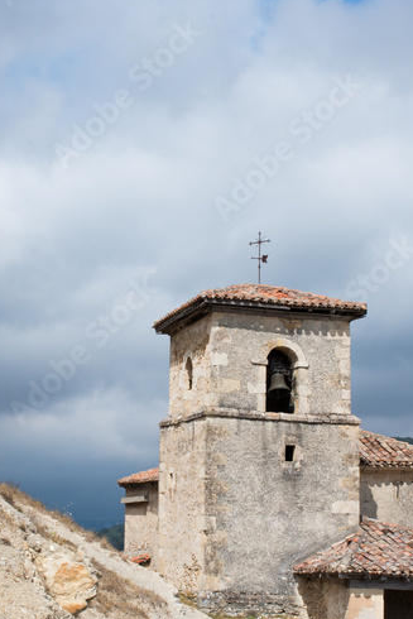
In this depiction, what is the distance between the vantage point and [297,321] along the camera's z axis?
23047mm

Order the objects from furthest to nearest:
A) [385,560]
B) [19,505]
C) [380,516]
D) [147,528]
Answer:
[147,528] > [380,516] > [385,560] > [19,505]

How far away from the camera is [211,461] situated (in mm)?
21566

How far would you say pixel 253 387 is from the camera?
73.4ft

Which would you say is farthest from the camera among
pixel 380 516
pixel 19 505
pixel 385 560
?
pixel 380 516

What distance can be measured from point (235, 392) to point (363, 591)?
5.57 m

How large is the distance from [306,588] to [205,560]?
2.46 m

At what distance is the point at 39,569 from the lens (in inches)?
422

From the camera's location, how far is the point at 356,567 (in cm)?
1945

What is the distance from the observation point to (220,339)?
22404mm

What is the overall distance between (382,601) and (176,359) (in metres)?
8.71

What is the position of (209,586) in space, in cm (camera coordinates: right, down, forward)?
(6, 648, 2104)

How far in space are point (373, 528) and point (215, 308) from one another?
667 cm

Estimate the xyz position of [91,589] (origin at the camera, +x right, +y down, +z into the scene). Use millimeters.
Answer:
(-1375, 3358, 10794)

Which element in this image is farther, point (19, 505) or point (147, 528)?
point (147, 528)

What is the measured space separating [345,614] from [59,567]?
10.5 m

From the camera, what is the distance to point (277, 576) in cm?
2143

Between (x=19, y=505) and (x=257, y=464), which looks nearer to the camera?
(x=19, y=505)

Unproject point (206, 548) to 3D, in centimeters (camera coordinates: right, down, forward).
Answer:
(0, 561, 2114)

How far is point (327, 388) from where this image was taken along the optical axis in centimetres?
2294

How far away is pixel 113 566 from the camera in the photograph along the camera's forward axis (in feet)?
56.1

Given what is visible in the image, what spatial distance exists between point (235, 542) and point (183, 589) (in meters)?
1.85
